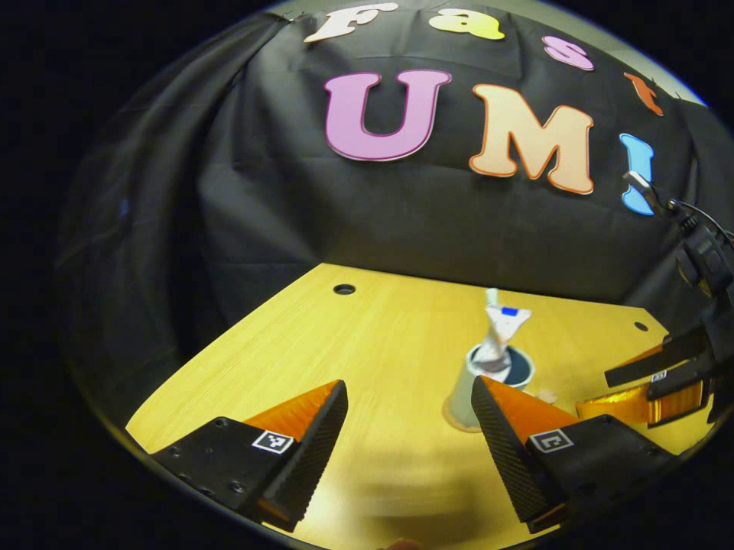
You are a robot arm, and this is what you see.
camera-to-surface at x=604, y=228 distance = 40.7 cm
estimated 3D distance, the surface at x=252, y=230 to the surface at x=421, y=444 = 67.1 cm
distance camera to the surface at x=578, y=285 = 50.3 cm
farther from lens, the surface at x=567, y=264 or the surface at x=270, y=362 = the surface at x=567, y=264
real distance the surface at x=578, y=285 to the surface at x=259, y=205 = 93.6 cm
